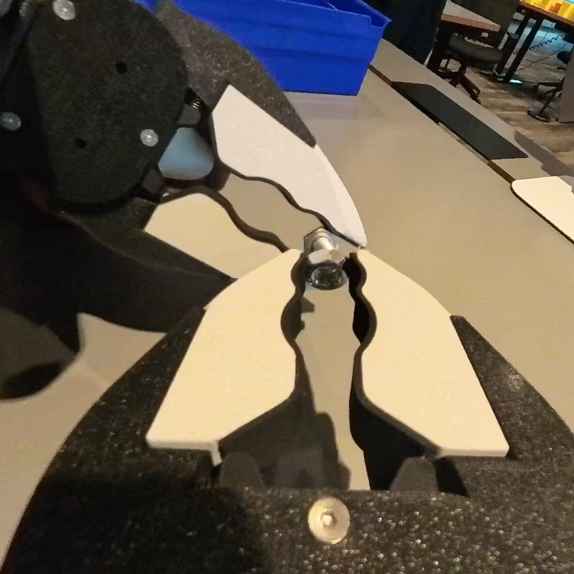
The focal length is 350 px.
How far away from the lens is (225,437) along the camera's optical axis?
0.214ft

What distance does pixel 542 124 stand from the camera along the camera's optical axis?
3.164 m

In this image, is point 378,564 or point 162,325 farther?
point 162,325

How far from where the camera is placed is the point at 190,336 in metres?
0.088

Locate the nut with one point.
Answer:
[321,244]

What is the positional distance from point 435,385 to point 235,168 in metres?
0.114

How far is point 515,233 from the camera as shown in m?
0.340

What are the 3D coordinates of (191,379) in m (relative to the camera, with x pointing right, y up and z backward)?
(-0.019, -0.019, -0.076)

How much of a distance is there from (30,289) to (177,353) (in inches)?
7.04

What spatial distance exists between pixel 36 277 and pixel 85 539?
0.208 metres

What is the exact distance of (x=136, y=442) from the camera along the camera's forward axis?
6.6 centimetres

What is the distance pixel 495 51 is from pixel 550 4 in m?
1.540

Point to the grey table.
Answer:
(473, 309)

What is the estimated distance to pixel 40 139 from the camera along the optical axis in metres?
0.130

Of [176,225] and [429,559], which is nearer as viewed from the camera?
[429,559]

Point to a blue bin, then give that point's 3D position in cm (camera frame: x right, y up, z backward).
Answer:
(270,31), at (-1.6, 29.9, -40.0)

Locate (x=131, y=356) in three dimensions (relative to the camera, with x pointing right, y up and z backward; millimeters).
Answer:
(-81, -36, -198)

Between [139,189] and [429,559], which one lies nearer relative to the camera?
[429,559]

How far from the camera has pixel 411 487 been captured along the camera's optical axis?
5.4cm

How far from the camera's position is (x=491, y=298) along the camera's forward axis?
0.888 feet
